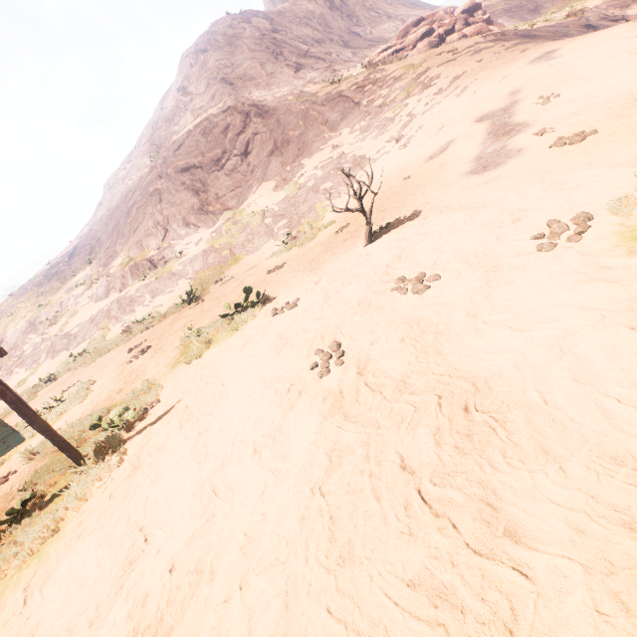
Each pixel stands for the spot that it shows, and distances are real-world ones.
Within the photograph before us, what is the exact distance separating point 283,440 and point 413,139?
15167mm

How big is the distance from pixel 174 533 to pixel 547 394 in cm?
339

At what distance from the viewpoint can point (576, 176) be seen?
5.40 metres

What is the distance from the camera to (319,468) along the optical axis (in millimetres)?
2758

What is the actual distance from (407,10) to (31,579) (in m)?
84.9

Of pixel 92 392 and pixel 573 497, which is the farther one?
pixel 92 392

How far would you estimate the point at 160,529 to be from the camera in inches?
121

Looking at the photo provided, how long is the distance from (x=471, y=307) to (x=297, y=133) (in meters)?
21.8

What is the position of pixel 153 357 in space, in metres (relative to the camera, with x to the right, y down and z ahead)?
(-4.76, 1.14, 9.20)

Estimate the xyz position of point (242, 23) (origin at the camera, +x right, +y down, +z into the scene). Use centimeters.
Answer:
(-911, -3530, 3809)

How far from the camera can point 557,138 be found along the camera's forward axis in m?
7.41

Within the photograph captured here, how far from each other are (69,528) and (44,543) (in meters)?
0.31

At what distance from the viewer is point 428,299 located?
14.3 feet

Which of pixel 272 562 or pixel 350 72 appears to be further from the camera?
pixel 350 72

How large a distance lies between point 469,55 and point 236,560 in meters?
22.6

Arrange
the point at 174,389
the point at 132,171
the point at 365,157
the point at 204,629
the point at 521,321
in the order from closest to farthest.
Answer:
the point at 204,629 < the point at 521,321 < the point at 174,389 < the point at 365,157 < the point at 132,171

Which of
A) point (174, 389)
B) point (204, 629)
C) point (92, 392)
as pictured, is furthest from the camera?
point (92, 392)

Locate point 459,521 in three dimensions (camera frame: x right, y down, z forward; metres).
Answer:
(0.84, 1.21, 1.91)

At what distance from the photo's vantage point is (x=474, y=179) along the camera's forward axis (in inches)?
330

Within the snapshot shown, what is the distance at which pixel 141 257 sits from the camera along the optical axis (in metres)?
22.6

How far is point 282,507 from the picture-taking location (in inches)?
103

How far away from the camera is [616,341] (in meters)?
2.40

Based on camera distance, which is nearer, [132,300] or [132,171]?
[132,300]
